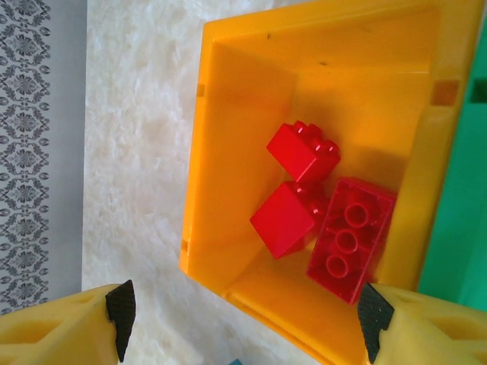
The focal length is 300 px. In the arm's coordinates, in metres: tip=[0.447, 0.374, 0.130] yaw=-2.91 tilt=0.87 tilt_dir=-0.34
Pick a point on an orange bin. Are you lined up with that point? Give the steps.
Orange bin: at (228, 99)
Going straight down, the gripper lands at: (363, 249)
Error right in the picture ≈ -0.059 m
Error up in the picture ≈ 0.083 m
Picture right, in the arm's axes = (cos(yaw), sin(yaw)) = (cos(-2.91), sin(-2.91)) = (-0.973, -0.230)
Picture up, in the arm's axes = (-sin(yaw), cos(yaw)) = (0.230, -0.973)
Move = error right × picture right + error up × picture up = -0.059 × (-0.973, -0.230) + 0.083 × (0.230, -0.973) = (0.076, -0.067) m
Goal = tip + move = (0.447, 0.374) + (0.076, -0.067) = (0.523, 0.307) m
Distance to move = √(0.076² + (-0.067)²) = 0.101 m
Lined up (within 0.02 m)? 0.101 ≥ 0.02, so no
